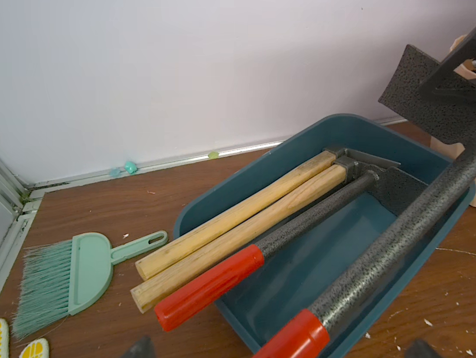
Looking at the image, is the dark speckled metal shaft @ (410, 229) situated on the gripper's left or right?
right
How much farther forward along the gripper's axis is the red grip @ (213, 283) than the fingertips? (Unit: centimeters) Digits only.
14
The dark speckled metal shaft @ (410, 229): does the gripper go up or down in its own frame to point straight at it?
down
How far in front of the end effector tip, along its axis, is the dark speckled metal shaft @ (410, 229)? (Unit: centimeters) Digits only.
9
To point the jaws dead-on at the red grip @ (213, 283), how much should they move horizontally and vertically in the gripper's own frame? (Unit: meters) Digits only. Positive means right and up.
(-0.06, -0.12)
